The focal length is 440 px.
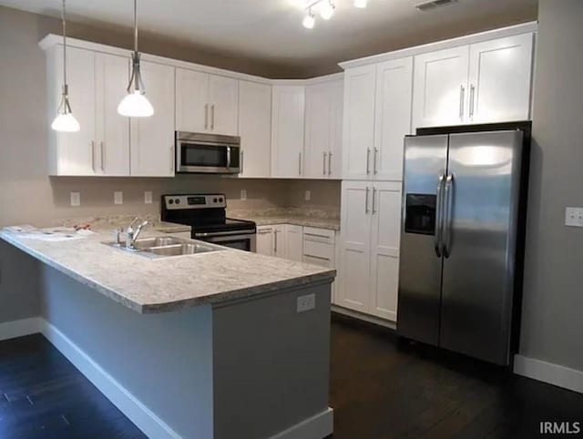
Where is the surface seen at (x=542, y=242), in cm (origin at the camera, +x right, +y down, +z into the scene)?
(170, 16, 298)

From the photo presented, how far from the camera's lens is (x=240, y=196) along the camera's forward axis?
5.16m

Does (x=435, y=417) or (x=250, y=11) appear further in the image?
(x=250, y=11)

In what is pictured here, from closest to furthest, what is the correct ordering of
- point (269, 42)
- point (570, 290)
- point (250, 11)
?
point (570, 290), point (250, 11), point (269, 42)

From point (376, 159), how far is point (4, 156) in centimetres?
310

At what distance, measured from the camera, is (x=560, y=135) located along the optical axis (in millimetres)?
2877

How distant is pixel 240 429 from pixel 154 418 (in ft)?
1.85

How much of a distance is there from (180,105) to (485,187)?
275 centimetres

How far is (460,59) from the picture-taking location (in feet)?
11.1

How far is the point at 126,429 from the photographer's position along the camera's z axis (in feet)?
7.83

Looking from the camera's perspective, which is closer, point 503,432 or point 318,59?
point 503,432

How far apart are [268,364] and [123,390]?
1037 mm

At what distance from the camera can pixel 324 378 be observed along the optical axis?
2357mm

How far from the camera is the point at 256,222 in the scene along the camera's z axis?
4504 mm

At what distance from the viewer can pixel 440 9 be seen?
3.43 m

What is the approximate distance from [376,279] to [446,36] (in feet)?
7.63

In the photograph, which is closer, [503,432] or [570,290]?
[503,432]

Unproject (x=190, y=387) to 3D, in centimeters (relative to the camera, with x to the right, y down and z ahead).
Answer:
(-46, 76, 201)

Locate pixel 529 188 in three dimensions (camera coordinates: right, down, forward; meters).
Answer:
(1.63, -0.21, 3.03)

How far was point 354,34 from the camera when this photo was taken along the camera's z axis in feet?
13.3

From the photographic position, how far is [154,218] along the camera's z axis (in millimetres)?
4414

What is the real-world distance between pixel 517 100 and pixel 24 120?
381 cm

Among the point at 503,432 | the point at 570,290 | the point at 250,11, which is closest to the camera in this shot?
the point at 503,432
